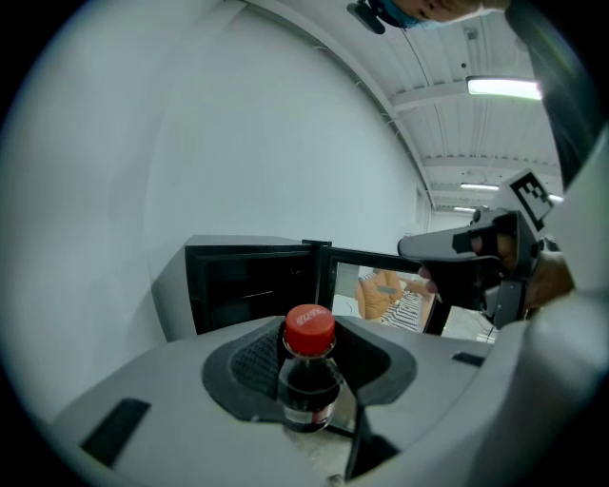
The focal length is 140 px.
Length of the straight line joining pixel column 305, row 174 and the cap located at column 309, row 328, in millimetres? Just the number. 889
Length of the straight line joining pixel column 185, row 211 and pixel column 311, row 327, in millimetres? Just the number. 636
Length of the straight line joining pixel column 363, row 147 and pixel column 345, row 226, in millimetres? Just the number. 855
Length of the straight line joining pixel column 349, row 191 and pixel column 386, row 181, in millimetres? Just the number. 908
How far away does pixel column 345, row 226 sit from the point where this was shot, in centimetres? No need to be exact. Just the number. 114
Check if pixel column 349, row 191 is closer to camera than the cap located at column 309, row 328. no
